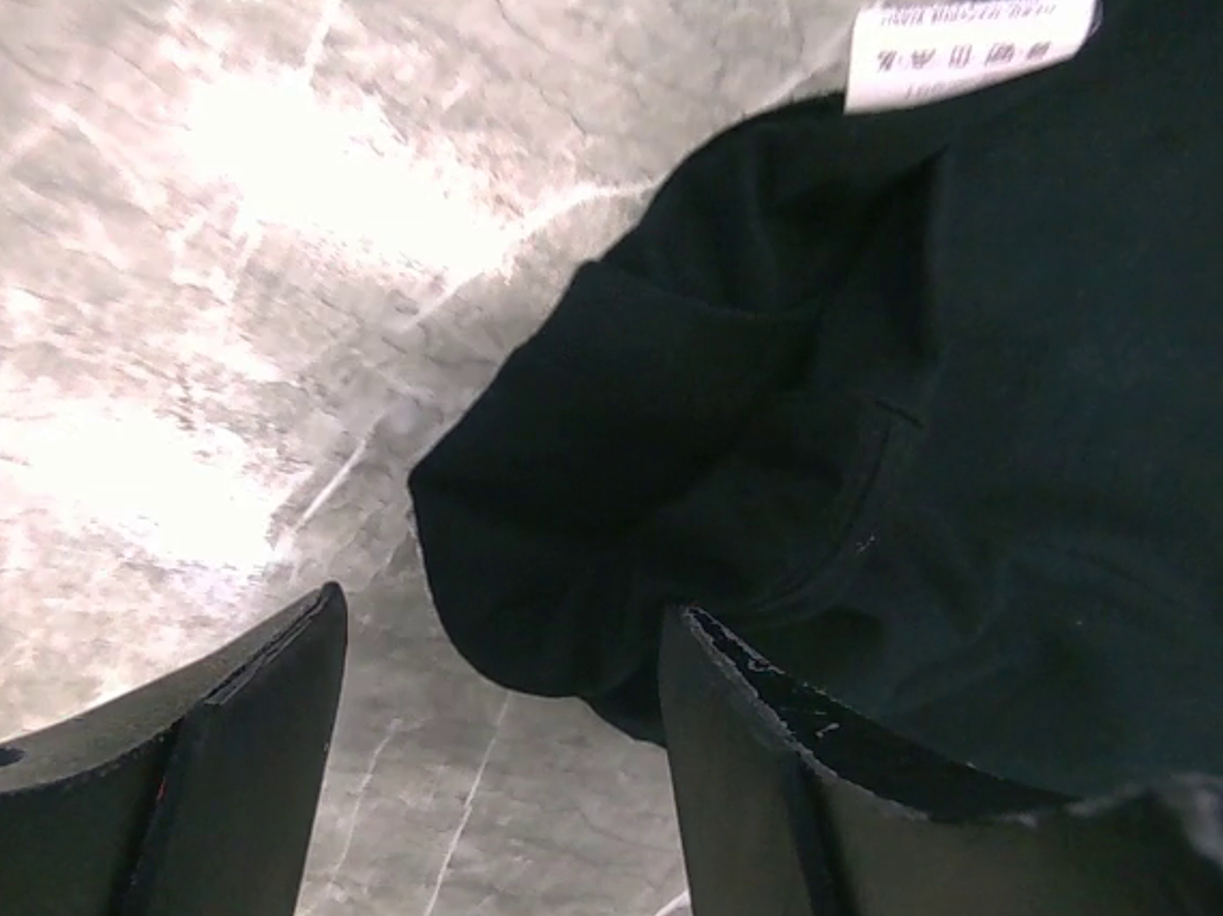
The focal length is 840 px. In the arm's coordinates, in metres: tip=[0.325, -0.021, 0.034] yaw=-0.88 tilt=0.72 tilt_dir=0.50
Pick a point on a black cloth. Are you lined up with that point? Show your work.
Black cloth: pixel (876, 402)
Going straight down, the gripper lands at: (488, 583)
Offset right in the picture ≈ 0.071 m
Offset up in the picture ≈ 0.037 m
Picture right, in the arm's axes = (cos(yaw), sin(yaw)) = (cos(-0.88), sin(-0.88)) = (0.637, -0.771)
Picture up, in the arm's axes = (-sin(yaw), cos(yaw)) = (0.771, 0.637)
Move = offset right × picture right + offset up × picture up = 0.071 × (0.637, -0.771) + 0.037 × (0.771, 0.637) = (0.074, -0.031) m
Goal = tip + move = (0.325, -0.021) + (0.074, -0.031) = (0.399, -0.052) m
Length of the move = √(0.074² + (-0.031)²) = 0.080 m
Lined up (within 0.02 m)? 0.080 ≥ 0.02, so no
